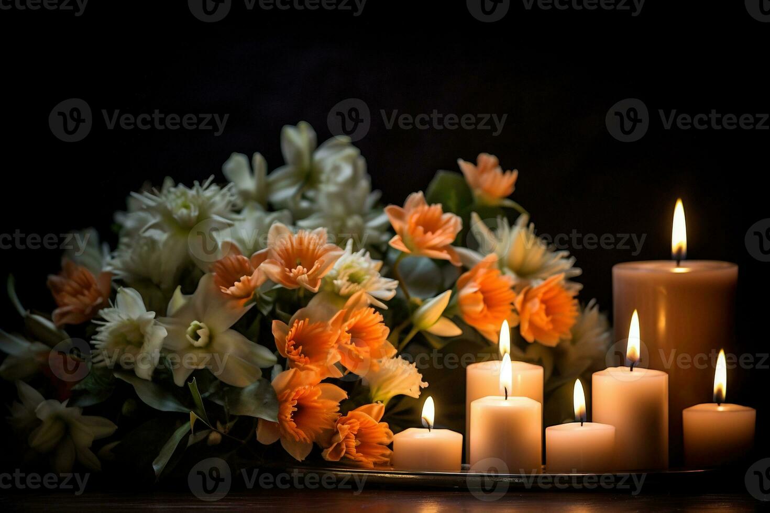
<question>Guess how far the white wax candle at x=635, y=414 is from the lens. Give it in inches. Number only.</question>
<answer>30.5</answer>
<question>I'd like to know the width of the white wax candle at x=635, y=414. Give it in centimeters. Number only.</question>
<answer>4.4</answer>
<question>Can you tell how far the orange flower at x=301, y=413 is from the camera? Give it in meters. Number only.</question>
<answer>0.770</answer>
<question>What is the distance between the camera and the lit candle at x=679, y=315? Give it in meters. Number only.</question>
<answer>0.808</answer>
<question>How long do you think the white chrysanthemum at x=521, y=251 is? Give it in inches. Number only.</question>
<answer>3.1</answer>
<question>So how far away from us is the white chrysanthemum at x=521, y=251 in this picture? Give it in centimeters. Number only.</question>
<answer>86.3</answer>
